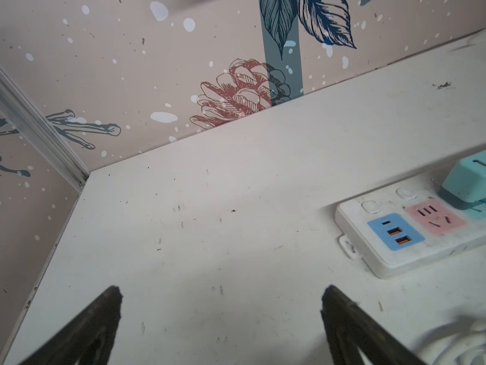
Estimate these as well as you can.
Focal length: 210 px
**how much distance between gripper fingers and the power strip near column 422, row 252
Give it in m. Reply in plain English.**
The power strip near column 422, row 252 sits 0.211 m from the gripper's fingertips.

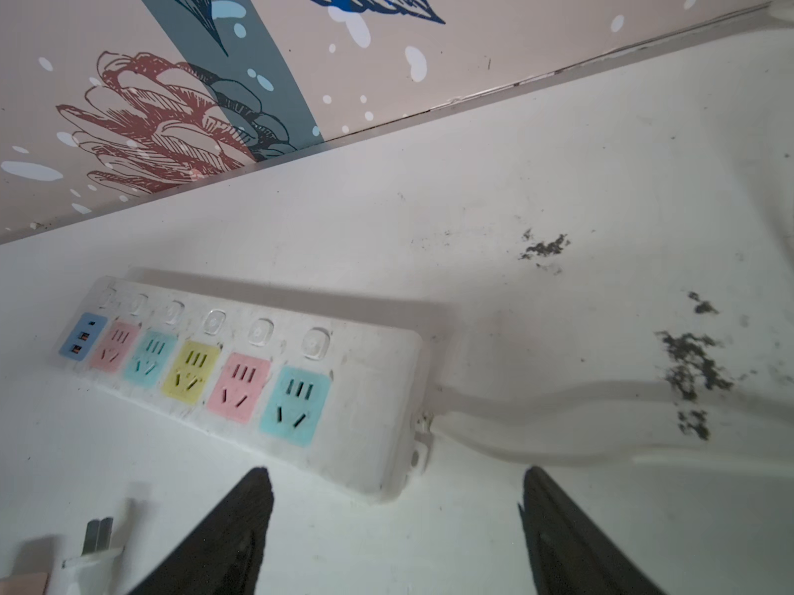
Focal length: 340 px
**how much distance between gripper fingers and the plug
Give it in m. Reply in plain English.**
The plug sits 0.207 m from the gripper's fingertips.

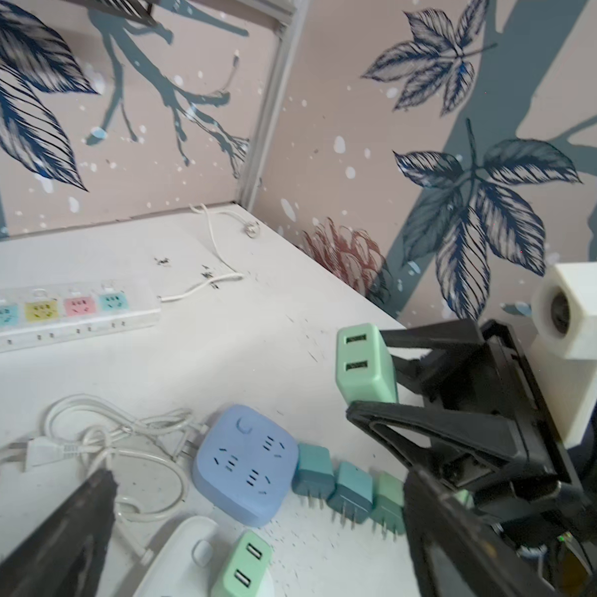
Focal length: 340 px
**how much distance between gripper fingers and the blue socket cube near column 245, row 463
Give it in m. Reply in plain English.**
The blue socket cube near column 245, row 463 sits 0.280 m from the gripper's fingertips.

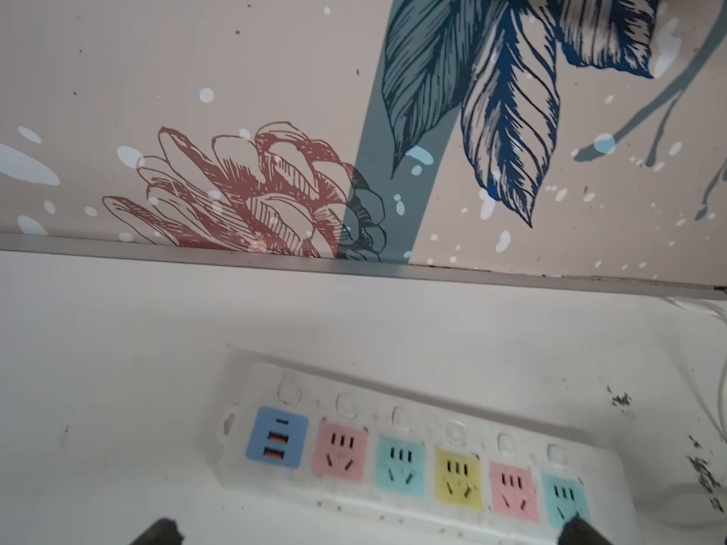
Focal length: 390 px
**how much distance between gripper fingers and the strip near column 413, row 456
Give it in m. Reply in plain English.**
The strip near column 413, row 456 sits 0.184 m from the gripper's fingertips.

